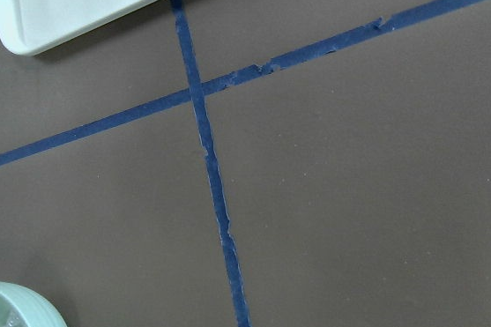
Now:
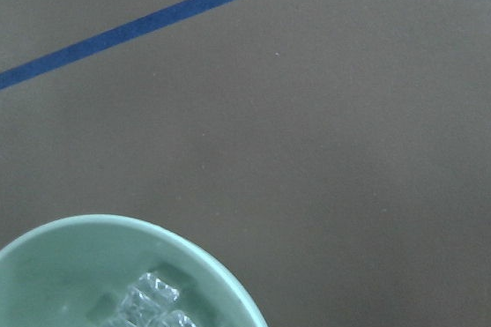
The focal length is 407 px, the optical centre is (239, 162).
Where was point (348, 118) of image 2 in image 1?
[128, 221]
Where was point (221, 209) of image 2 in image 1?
[67, 266]
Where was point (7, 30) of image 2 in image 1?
out of view
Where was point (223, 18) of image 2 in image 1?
[71, 151]
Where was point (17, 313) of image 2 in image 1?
out of view
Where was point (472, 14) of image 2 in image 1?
[190, 166]
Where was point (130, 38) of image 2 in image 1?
[24, 156]
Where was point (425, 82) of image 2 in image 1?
[166, 204]
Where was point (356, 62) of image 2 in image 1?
[134, 188]
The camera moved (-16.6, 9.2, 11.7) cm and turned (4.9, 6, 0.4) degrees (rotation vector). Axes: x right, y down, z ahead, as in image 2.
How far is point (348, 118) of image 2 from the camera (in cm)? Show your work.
Same point in image 1: (128, 221)
Lens distortion: small
Corrected for the turn = (128, 221) rotated by (-4.9, -6, -0.4) degrees = (79, 261)
Shift in x = 79 - 348 = -269 px
Pixels from centre = 79 - 239 = -160 px
Depth = (focal length × move right - pixels from centre × move ahead) / shift = (407 × (-16.6) - (-160) × 11.7) / (-269) = (-6756.2 - (-1872)) / (-269) = -4884.2 / (-269) = 18.2 cm
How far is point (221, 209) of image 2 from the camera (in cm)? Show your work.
Same point in image 1: (67, 266)
Lens distortion: small
Corrected for the turn = (67, 266) rotated by (-4.9, -6, -0.4) degrees = (10, 312)
Shift in x = 10 - 221 = -211 px
Pixels from centre = 10 - 239 = -229 px
Depth = (focal length × move right - pixels from centre × move ahead) / shift = (407 × (-16.6) - (-229) × 11.7) / (-211) = (-6756.2 - (-2679.3)) / (-211) = -4076.9 / (-211) = 19.3 cm
